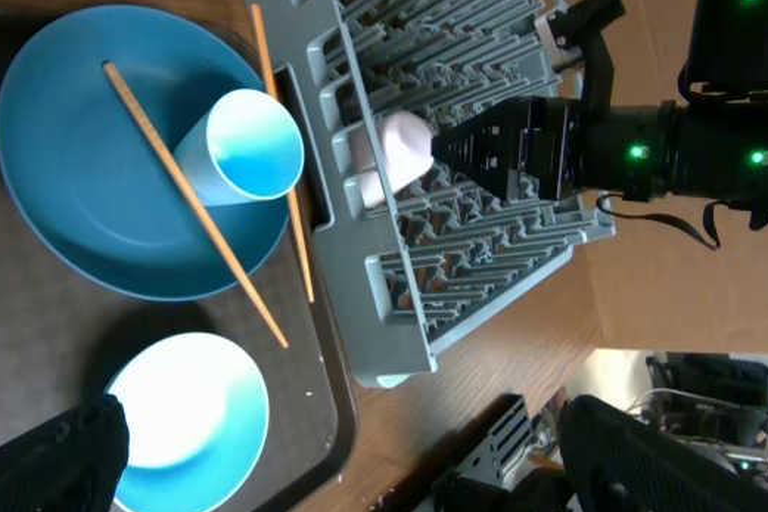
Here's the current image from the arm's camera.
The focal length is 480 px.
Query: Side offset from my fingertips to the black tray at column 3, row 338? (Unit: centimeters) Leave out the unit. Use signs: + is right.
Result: -20.8
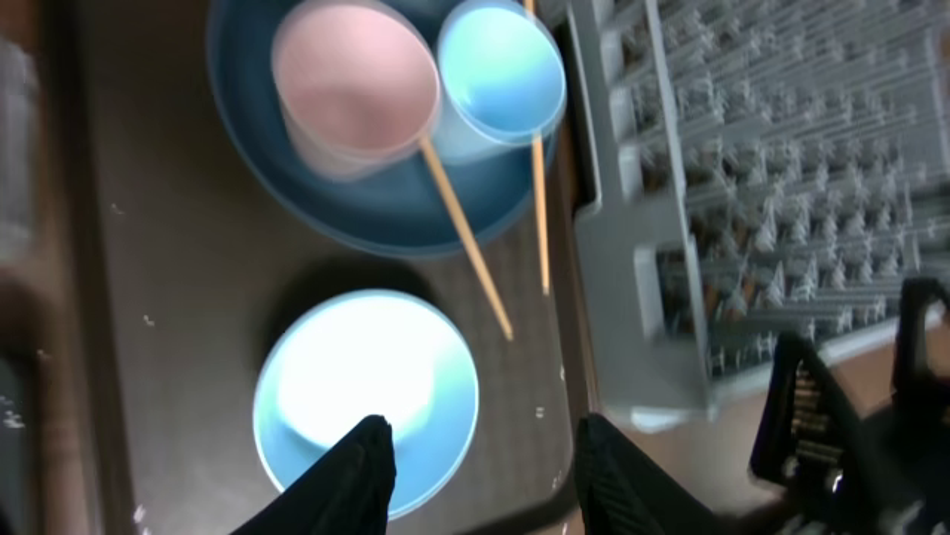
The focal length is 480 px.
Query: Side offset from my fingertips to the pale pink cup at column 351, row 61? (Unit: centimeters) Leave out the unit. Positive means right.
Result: -6.0
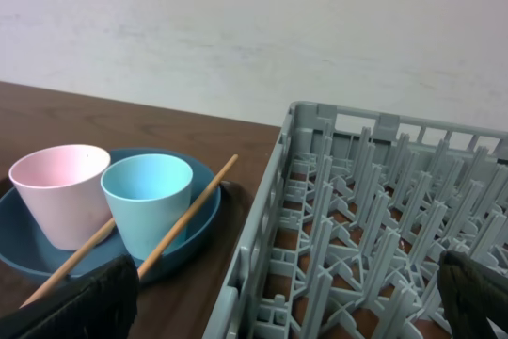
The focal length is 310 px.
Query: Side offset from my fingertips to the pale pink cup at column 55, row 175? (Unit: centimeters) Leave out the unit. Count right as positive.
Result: -21.8
